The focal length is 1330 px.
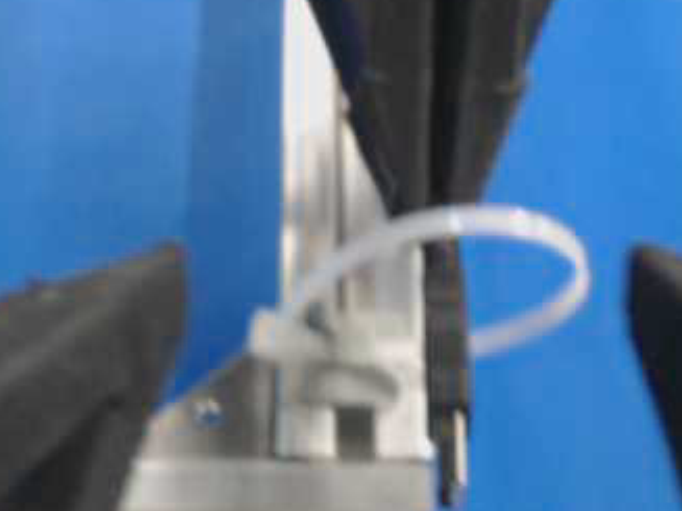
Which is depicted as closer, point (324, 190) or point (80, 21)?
point (324, 190)

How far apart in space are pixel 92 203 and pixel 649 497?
0.470ft

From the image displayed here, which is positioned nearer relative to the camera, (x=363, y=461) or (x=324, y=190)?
(x=363, y=461)

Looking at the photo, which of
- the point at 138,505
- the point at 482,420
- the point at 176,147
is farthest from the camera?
the point at 176,147

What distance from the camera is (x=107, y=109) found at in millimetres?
333

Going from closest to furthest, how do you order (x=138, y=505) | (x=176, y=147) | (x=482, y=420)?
(x=138, y=505), (x=482, y=420), (x=176, y=147)

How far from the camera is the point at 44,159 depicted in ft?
1.06

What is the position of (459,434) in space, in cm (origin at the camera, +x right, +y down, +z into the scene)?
(1.9, 2.8, 21.0)

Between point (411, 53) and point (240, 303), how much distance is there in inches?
3.91

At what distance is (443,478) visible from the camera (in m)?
0.21

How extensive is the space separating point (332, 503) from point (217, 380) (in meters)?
0.04

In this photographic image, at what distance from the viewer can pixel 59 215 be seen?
312 millimetres

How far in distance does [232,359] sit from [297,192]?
45 mm

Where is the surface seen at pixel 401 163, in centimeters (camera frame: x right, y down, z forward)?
(1.0, -1.5, 22.2)

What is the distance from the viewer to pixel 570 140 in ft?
1.11

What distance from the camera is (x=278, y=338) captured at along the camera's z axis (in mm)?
249

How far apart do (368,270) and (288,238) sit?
2.1cm

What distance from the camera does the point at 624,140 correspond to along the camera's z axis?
0.34 meters

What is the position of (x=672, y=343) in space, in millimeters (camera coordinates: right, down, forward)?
(34, 9, 137)

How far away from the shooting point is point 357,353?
0.25 meters

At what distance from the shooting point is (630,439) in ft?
0.94

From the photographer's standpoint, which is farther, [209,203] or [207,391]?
[209,203]

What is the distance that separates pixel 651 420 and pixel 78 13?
180 millimetres
